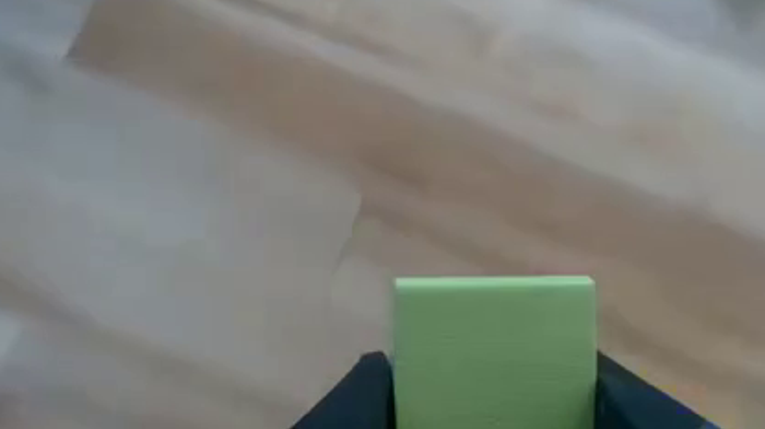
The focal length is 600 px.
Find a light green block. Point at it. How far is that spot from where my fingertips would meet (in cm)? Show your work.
Where the fingertips would meet: at (481, 378), depth: about 10.9 cm
Light green block: at (494, 332), depth: about 9.2 cm
Forward = object depth - fingertip depth = 9.2 - 10.9 = -1.7 cm
Right of the fingertips: about 0.1 cm
Down from the fingertips: about -1.0 cm
Straight-line distance = sqrt(forward^2 + right^2 + down^2) = sqrt((-1.7)^2 + 0.1^2 + (-1.0)^2) = 2.0 cm
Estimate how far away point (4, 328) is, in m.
0.20
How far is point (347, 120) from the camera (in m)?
0.22
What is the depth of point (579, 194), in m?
0.21
